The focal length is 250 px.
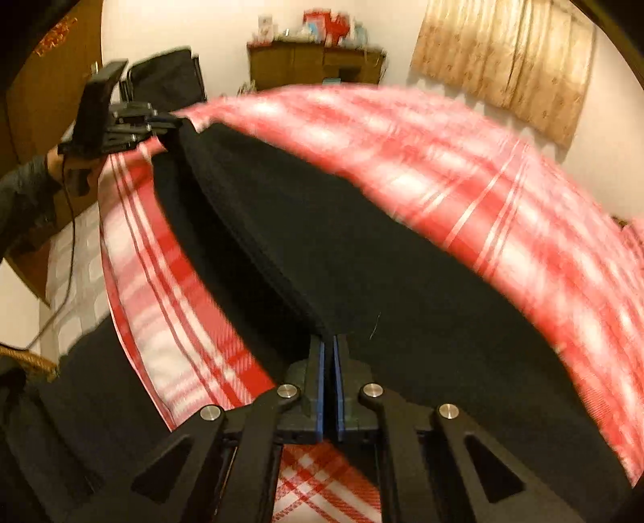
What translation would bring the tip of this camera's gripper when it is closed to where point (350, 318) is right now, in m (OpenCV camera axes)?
(0.016, -0.011, 0.022)

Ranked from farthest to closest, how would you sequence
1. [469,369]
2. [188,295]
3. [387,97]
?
[387,97] > [188,295] > [469,369]

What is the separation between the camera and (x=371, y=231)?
0.653 ft

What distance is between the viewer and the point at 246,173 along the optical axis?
0.23 metres

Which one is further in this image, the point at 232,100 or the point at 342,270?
the point at 232,100

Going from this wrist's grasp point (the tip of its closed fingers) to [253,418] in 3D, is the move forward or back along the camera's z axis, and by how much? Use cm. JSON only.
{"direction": "back", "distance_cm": 6.9}

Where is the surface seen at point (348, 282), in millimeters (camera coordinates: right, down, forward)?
(17, 3, 165)

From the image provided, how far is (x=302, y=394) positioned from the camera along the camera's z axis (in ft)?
0.24

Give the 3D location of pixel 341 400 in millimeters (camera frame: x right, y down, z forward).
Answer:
(6, 39, 71)

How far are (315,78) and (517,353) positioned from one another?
1968 mm

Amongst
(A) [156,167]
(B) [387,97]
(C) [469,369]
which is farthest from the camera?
(B) [387,97]

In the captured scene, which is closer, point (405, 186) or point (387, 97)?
point (405, 186)

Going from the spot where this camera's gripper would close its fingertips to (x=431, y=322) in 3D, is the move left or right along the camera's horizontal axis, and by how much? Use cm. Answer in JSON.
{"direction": "right", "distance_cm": 7.2}

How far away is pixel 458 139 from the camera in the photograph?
0.44m

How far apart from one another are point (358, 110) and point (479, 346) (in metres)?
0.50

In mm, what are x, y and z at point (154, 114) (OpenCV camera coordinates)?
(-221, -213, 213)

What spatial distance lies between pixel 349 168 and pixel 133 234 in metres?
0.26

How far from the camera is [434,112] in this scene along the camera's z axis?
59.0 centimetres

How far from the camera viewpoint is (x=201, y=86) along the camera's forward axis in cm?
121.6

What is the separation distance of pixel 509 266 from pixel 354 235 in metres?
0.17

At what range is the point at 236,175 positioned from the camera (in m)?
0.22

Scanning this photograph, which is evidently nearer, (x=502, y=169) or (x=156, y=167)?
(x=156, y=167)

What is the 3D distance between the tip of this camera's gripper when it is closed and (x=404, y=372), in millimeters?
52

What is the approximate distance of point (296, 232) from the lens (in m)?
0.19

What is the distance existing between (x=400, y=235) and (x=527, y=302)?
0.15 m

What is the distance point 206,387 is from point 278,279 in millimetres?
87

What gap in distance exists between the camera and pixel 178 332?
0.16 meters
